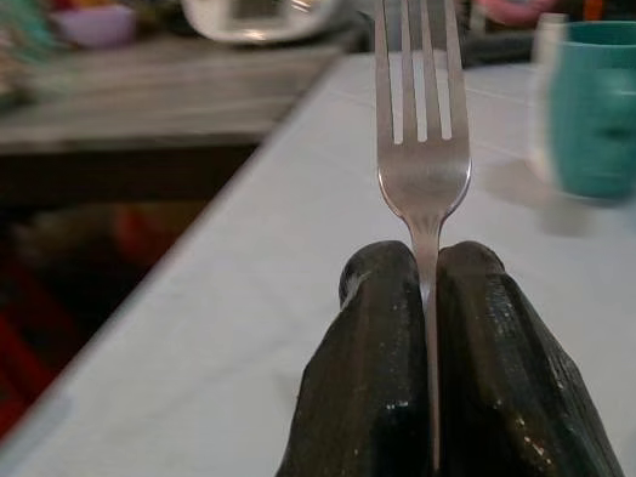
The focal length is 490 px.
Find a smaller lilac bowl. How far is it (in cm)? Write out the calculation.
Position in the image: (106, 26)
Edge pixels: (93, 7), (97, 47)
Size in pixels = sqrt((97 - 93)^2 + (47 - 7)^2) = 40 px
Actual size: about 8.0 cm
Depth = focal length * actual size / size in pixels = 490 * 8.0 / 40 = 98.0 cm
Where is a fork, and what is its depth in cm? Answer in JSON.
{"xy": [421, 174], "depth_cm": 11.9}
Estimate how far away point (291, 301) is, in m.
0.262
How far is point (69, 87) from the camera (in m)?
0.782
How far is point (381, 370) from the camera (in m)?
0.061
